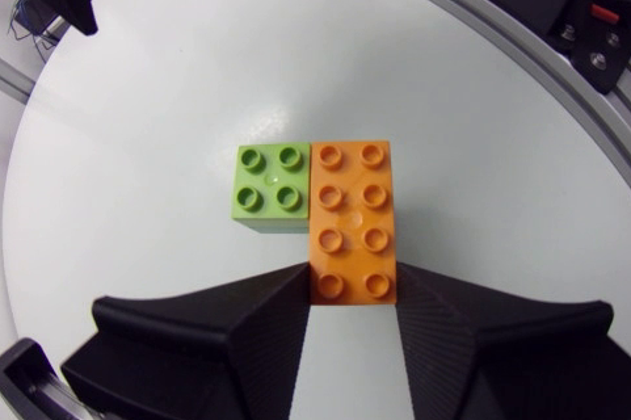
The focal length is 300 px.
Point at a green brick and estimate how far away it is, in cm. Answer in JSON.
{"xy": [269, 201], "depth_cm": 11.6}
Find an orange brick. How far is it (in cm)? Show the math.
Location: (352, 193)
Edge pixels: (352, 142), (352, 303)
Size in pixels = 303 - 142 = 161 px
Real size ≈ 6.3 cm
Depth = focal length * real size / size in pixels = 300 * 6.3 / 161 = 11.7 cm
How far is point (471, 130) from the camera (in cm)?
18.9
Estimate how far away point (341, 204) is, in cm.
11.3
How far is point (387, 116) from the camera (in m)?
0.201
